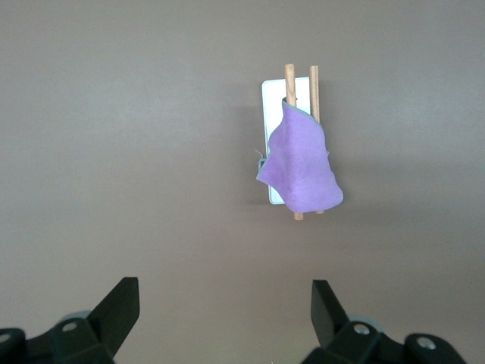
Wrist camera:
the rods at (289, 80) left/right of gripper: right
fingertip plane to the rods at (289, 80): 28.8 centimeters
